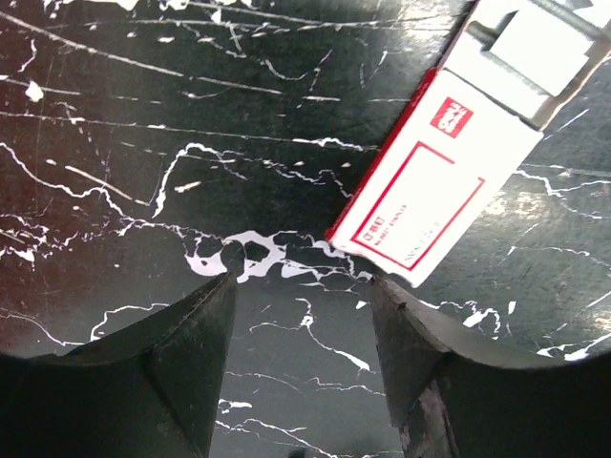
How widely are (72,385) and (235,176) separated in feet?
0.34

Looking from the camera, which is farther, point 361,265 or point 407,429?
point 361,265

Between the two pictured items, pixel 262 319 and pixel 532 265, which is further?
pixel 262 319

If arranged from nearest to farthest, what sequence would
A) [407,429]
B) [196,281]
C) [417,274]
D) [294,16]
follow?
[407,429] → [294,16] → [417,274] → [196,281]

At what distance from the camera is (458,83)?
0.363 feet

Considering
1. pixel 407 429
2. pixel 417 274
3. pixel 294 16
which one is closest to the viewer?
pixel 407 429

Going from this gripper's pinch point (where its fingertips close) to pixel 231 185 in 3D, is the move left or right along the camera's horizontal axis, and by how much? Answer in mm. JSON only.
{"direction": "left", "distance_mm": 27}

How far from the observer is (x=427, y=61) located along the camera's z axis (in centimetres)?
11.9

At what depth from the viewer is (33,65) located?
0.13m

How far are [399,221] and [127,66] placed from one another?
0.363 ft

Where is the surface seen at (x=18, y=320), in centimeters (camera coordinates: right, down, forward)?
(-14.8, 4.5, 18.9)

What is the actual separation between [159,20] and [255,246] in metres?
0.09

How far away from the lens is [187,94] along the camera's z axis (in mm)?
132

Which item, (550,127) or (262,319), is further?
(262,319)

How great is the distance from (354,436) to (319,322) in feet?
0.26

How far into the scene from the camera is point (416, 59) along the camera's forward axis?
4.67 inches

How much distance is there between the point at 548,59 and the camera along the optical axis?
108 millimetres

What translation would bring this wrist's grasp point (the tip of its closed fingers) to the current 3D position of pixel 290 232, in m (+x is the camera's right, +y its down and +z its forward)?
(-0.005, -0.019, 0.001)

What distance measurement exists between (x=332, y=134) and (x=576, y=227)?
3.80 inches

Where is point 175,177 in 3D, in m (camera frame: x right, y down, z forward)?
(-0.052, -0.021, 0.146)

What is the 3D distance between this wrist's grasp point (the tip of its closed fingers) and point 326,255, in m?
0.01

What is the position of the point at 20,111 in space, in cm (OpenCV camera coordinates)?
(-11.0, -4.7, 14.1)

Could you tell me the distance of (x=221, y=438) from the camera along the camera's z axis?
21.1 cm

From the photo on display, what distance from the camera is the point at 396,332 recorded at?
0.354ft

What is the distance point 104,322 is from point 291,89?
0.14 meters

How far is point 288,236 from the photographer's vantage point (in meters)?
0.15

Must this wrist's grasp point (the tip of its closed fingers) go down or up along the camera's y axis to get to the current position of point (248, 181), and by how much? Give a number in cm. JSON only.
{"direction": "up", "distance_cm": 3.9}
